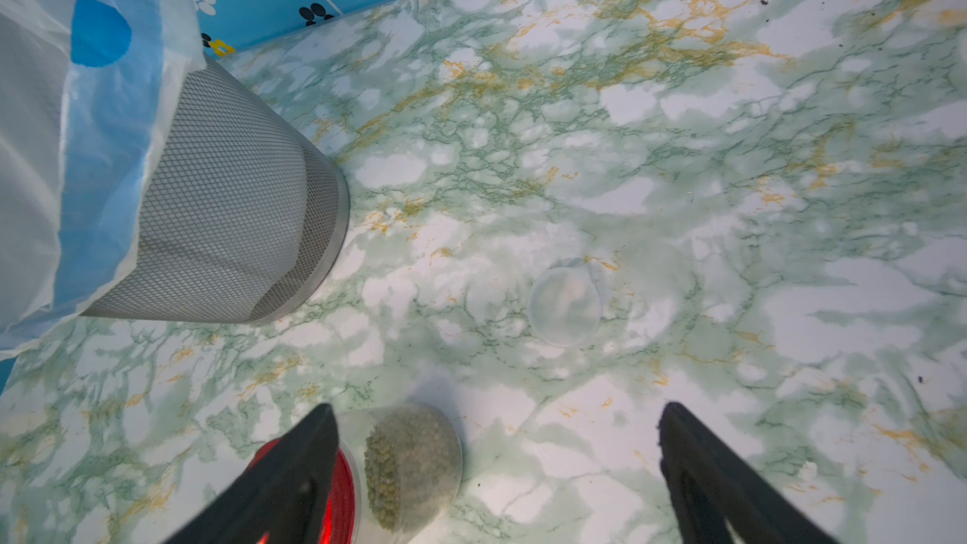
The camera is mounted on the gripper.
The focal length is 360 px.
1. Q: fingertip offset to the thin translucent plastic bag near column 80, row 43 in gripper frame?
16.5 cm to the left, 8.3 cm up, 9.3 cm forward
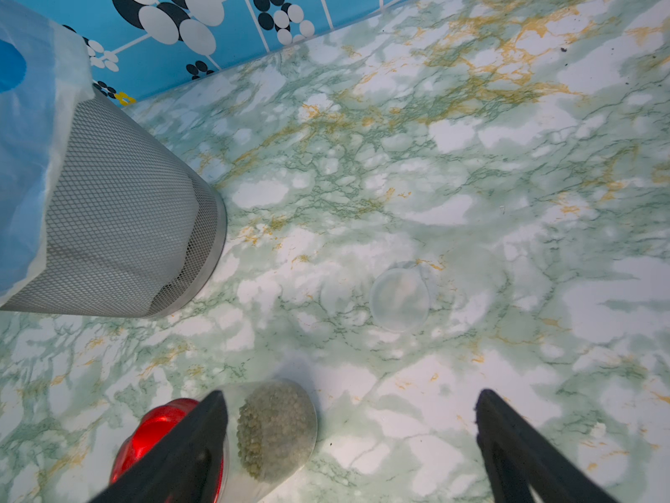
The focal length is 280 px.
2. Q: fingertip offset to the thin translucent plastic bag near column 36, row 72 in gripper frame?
15.9 cm to the left, 9.8 cm up, 10.1 cm forward
